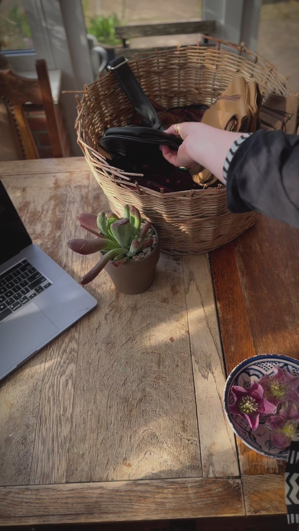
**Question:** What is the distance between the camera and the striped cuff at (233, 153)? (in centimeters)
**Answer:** 75.9

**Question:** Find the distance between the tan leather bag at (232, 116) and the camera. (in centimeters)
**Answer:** 94.9

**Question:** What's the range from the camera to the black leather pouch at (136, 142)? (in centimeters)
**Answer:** 97.2

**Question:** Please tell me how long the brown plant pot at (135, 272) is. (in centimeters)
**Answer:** 9.7

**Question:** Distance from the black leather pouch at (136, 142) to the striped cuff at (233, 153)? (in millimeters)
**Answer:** 266

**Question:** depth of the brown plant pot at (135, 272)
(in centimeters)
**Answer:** 90.9

